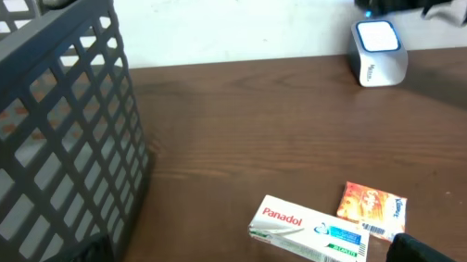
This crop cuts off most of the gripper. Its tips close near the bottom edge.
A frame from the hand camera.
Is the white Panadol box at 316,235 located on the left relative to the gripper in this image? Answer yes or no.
no
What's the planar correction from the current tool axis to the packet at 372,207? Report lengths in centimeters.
The alignment correction needed for the packet at 372,207 in the gripper's frame is 14.2 cm right and 14.9 cm down.
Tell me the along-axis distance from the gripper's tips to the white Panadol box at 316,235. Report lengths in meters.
Estimated 0.182 m.
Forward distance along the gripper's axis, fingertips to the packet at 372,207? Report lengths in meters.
I'd say 0.210 m.
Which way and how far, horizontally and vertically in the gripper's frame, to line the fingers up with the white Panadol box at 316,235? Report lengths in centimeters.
It's 7.4 cm right and 16.6 cm down in the gripper's frame.
